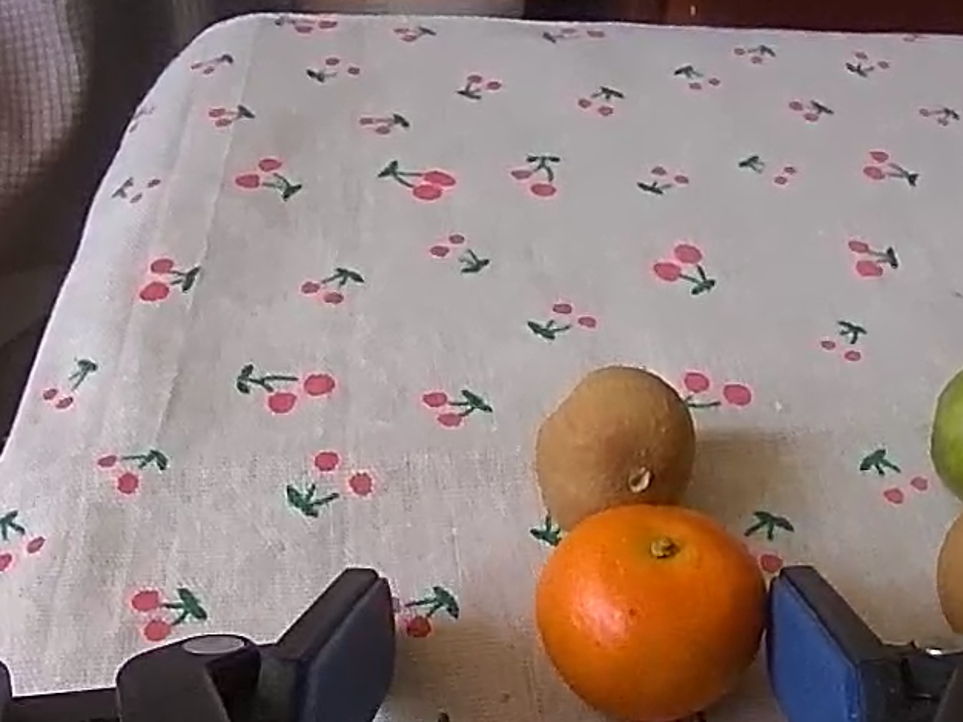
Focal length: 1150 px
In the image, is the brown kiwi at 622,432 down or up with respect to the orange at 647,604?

up

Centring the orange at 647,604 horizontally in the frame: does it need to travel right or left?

left

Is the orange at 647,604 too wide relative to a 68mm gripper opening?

no

